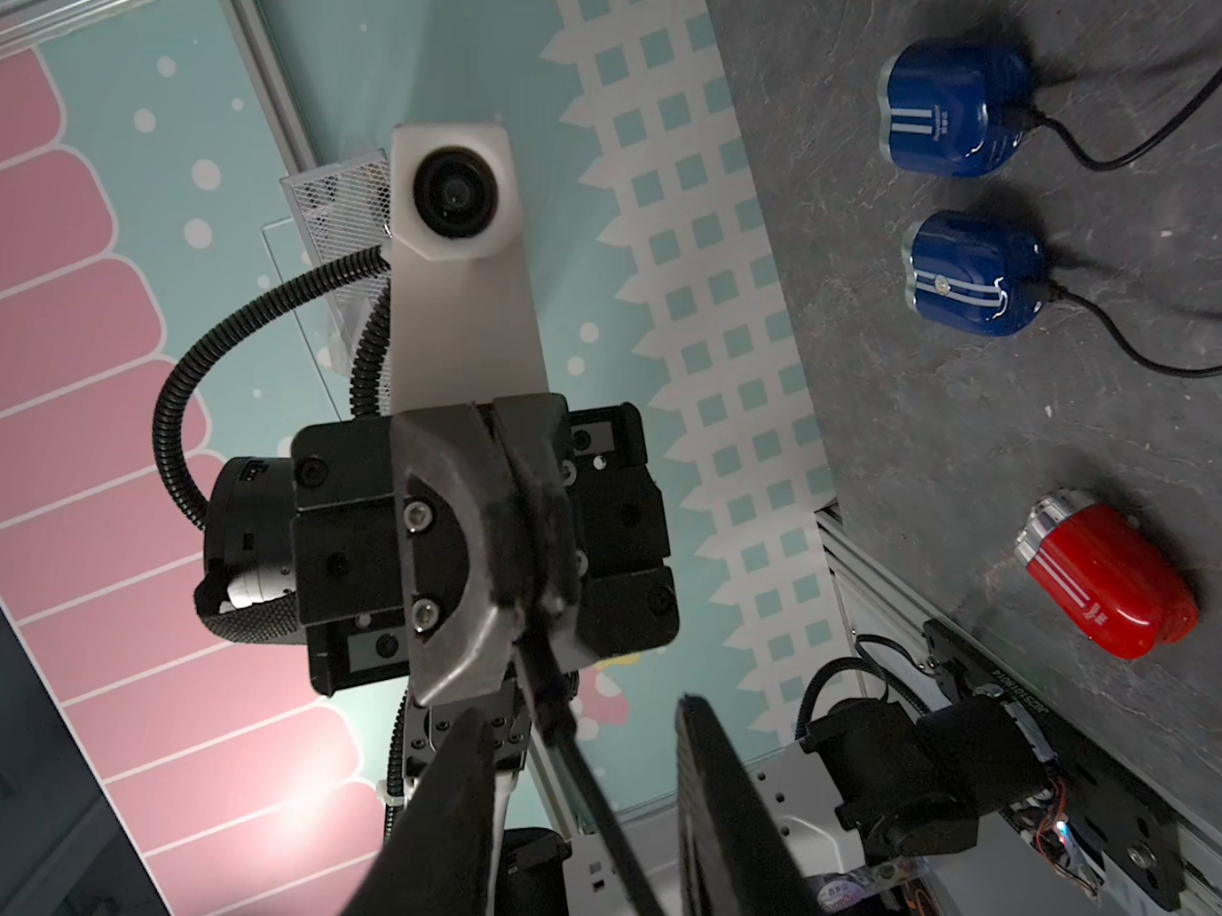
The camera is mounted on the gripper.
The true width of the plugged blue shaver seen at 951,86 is 59 millimetres.
